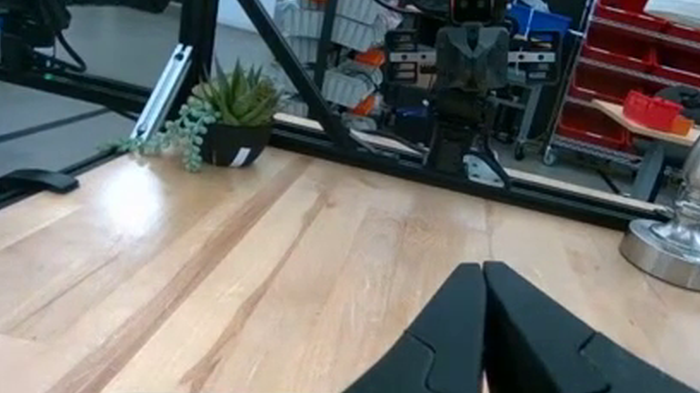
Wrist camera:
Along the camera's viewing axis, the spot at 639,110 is 7.7 ft out.
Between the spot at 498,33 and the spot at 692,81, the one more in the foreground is the spot at 498,33.
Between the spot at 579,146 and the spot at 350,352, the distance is 12.2 ft.
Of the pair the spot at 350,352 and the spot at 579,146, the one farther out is the spot at 579,146.
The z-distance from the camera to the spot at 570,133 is 12.6 ft.
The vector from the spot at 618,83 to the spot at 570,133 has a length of 1.5 ft.
